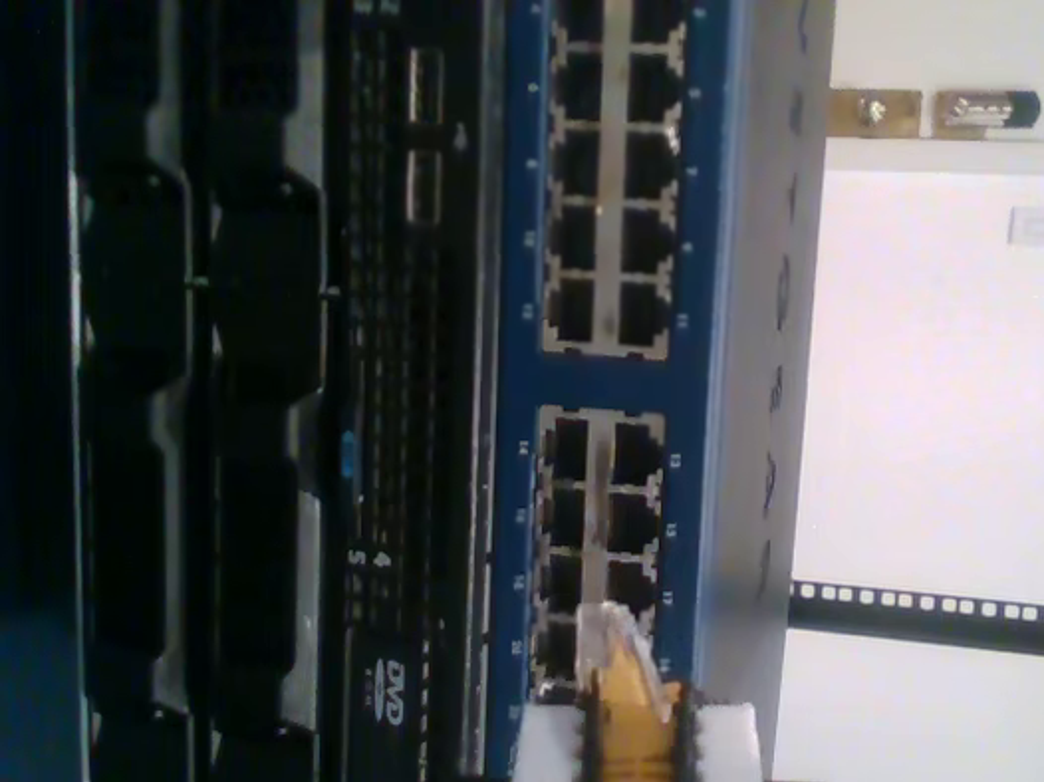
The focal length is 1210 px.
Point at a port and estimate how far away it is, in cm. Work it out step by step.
Position in the image: (425, 60)
Edge pixels: (426, 48), (426, 124)
Size in pixels = 124 - 48 = 76 px
True size ≈ 1.3 cm
Depth = focal length · true size / size in pixels = 1210 · 1.3 / 76 = 20.7 cm
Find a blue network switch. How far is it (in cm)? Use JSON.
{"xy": [663, 157], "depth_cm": 23.0}
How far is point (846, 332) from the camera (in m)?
3.210
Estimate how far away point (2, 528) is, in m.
0.349
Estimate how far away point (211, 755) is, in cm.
25.6
